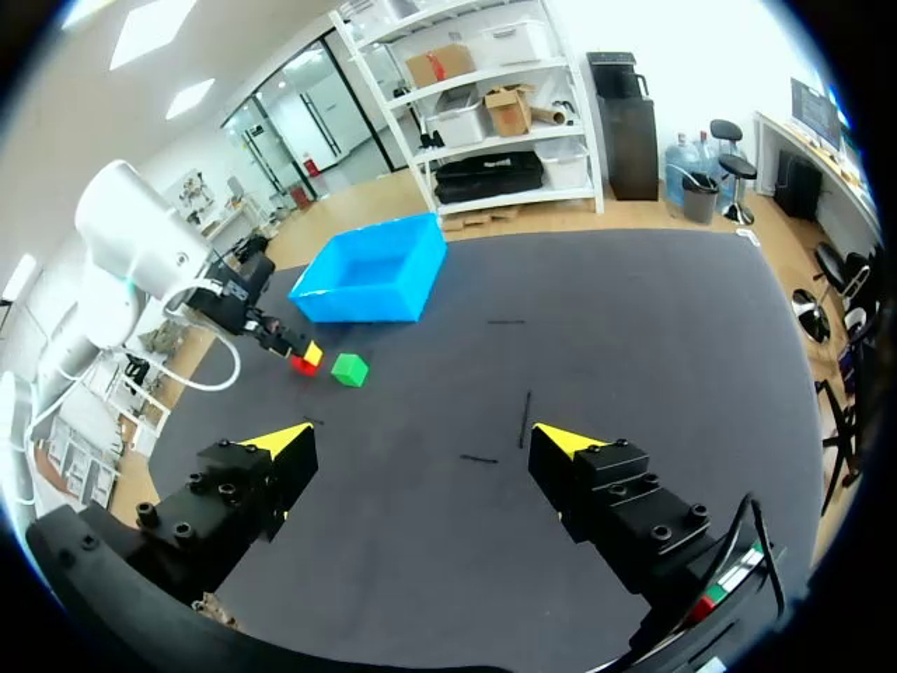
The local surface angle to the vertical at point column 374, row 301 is 2°.
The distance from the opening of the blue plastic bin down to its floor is 7.2 centimetres.
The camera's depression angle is 46°.
